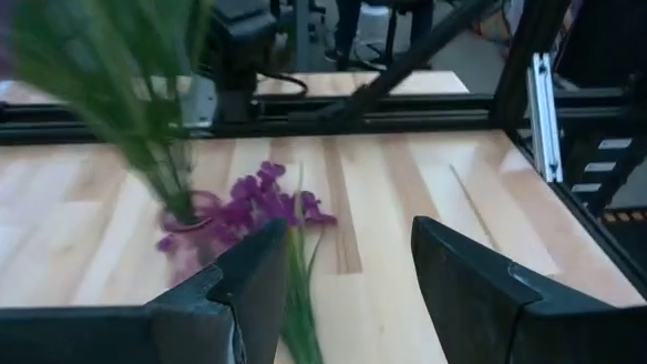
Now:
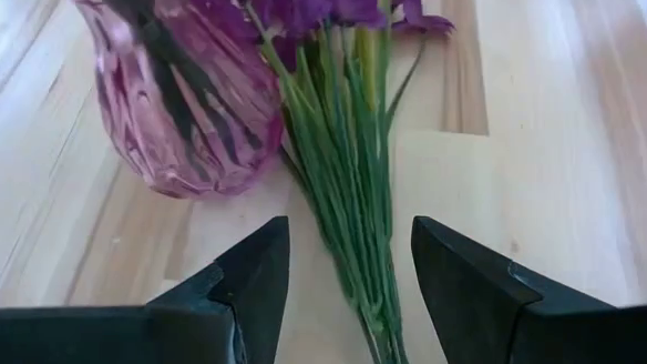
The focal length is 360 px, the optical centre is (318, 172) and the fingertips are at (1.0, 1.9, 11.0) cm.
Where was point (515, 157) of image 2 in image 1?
[377, 283]
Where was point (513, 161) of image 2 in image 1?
[376, 285]
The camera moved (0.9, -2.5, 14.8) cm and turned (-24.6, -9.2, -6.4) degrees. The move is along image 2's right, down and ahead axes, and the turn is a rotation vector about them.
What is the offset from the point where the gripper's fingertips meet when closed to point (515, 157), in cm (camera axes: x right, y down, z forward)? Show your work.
Match in image 1: (377, 283)
Lens distortion: small
With the camera's turn undone = (377, 283) rotated by (24.6, 9.2, 6.4) degrees = (431, 135)
Parallax in x = 431 - 515 = -84 px
Pixels from centre = 431 - 318 = 113 px
Depth = (focal length * move right - pixels from centre * move ahead) / parallax = (360 * 0.9 - 113 * 14.8) / (-84) = (324 - 1672.4) / (-84) = -1348.4 / (-84) = 16.1 cm
Right of the camera = (x - centre x) * depth / focal length = (515 - 318) * 16.1 / 360 = 8.8 cm
Down from the camera = (y - centre y) * depth / focal length = (157 - 172) * 16.1 / 360 = -0.7 cm
Offset = (right, down, depth) - fingertips = (8.8, -0.7, 16.1) - (1.0, 1.9, 11.0) = (7.8, -2.6, 5.1) cm
Would closing now pinch that exact spot? no
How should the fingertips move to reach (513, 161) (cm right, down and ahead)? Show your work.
Match in image 1: (376, 285)
Lens distortion: small
With the camera's turn undone = (376, 285) rotated by (24.6, 9.2, 6.4) degrees = (430, 137)
Parallax in x = 430 - 513 = -83 px
Pixels from centre = 430 - 318 = 112 px
Depth = (focal length * move right - pixels from centre * move ahead) / parallax = (360 * 0.9 - 112 * 14.8) / (-83) = (324 - 1657.6) / (-83) = -1333.6 / (-83) = 16.1 cm
Right of the camera = (x - centre x) * depth / focal length = (513 - 318) * 16.1 / 360 = 8.7 cm
Down from the camera = (y - centre y) * depth / focal length = (161 - 172) * 16.1 / 360 = -0.5 cm
Offset = (right, down, depth) - fingertips = (8.7, -0.5, 16.1) - (1.0, 1.9, 11.0) = (7.7, -2.4, 5.1) cm
Would closing now pinch that exact spot? no
